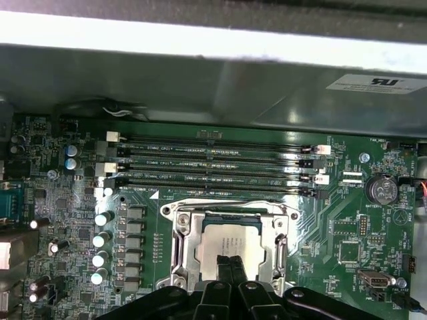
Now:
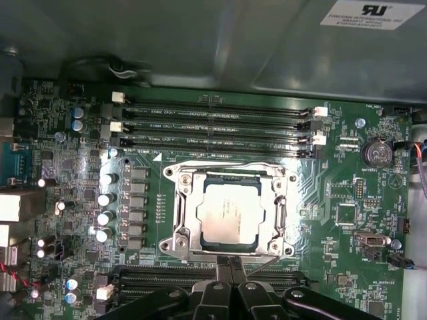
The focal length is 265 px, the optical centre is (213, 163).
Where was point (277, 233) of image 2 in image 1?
[278, 273]
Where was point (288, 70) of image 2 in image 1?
[290, 113]
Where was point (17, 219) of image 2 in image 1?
[7, 267]
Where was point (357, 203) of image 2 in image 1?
[361, 240]
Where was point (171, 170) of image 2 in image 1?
[168, 208]
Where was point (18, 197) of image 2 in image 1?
[9, 243]
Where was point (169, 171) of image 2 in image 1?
[166, 209]
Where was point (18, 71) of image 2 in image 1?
[7, 115]
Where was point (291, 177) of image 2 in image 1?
[292, 215]
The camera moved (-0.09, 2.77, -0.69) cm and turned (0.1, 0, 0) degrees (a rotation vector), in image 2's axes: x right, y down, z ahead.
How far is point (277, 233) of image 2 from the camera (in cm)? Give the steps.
Same point in image 1: (278, 273)
Lens distortion: small
Corrected for the turn = (278, 273) rotated by (-0.1, 0, 0) degrees = (278, 274)
Parallax in y = 274 - 233 = 41 px
Pixels from centre = 274 - 163 = 111 px
Depth = (focal length · move down - pixels from centre · move ahead) / parallax = (265 · 2.77 - 111 · (-0.69)) / 41 = (734.05 - (-76.59)) / 41 = 810.64 / 41 = 19.8 cm
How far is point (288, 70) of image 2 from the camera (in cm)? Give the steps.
Same point in image 1: (290, 113)
Lens distortion: small
Corrected for the turn = (290, 113) rotated by (-0.1, 0, 0) degrees = (290, 113)
Parallax in y = 113 - 70 = 43 px
Pixels from centre = 113 - 163 = -50 px
Depth = (focal length · move down - pixels from centre · move ahead) / parallax = (265 · 2.77 - (-50) · (-0.69)) / 43 = (734.05 - 34.5) / 43 = 699.55 / 43 = 16.3 cm
